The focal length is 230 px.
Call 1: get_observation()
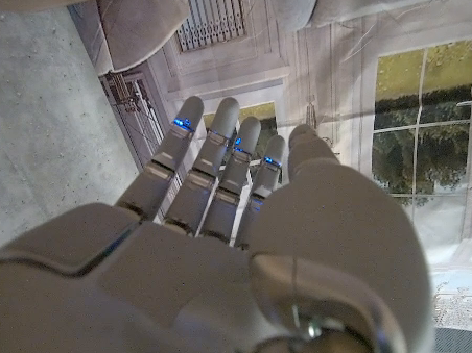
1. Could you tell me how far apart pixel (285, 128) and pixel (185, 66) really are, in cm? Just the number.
24.3
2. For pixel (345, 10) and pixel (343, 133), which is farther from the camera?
pixel (343, 133)
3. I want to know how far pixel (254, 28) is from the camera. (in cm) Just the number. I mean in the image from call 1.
43.9
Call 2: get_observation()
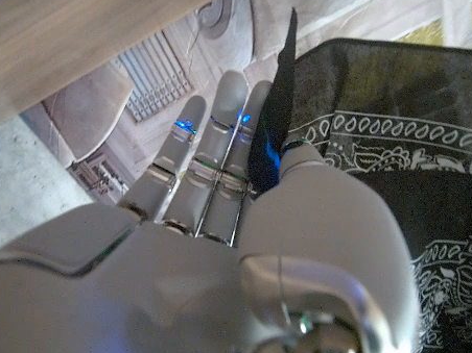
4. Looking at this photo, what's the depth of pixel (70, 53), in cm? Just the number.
28.4
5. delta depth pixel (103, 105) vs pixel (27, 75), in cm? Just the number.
15.3
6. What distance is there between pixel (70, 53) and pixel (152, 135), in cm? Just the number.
19.7
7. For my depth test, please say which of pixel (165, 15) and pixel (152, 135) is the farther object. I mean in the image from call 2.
pixel (152, 135)
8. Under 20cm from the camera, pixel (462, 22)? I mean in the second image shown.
no
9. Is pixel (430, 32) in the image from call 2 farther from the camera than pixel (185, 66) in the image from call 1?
no
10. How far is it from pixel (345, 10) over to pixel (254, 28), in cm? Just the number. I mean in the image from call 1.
15.7
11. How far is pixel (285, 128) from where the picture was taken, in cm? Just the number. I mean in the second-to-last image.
50.8
